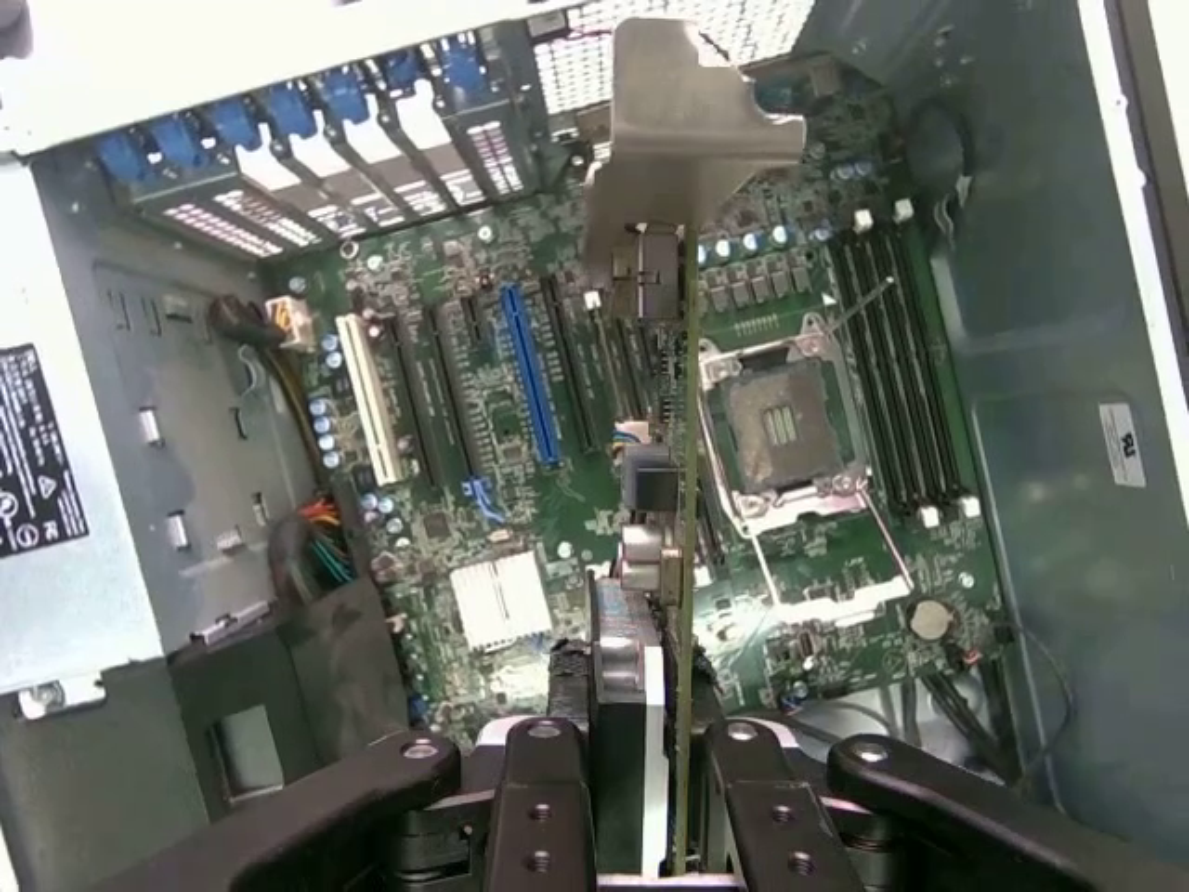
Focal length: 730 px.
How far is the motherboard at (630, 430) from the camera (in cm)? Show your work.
Actual size ≈ 31.3 cm
Opposite edges: (342, 509), (947, 345)
Apparent size = √((947 - 342)² + (509 - 345)²) = 627 px
Distance = focal length · actual size / apparent size = 730 · 31.3 / 627 = 36.4 cm
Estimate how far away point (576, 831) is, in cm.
8.0
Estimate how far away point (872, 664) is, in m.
0.374
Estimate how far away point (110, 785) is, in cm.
23.4
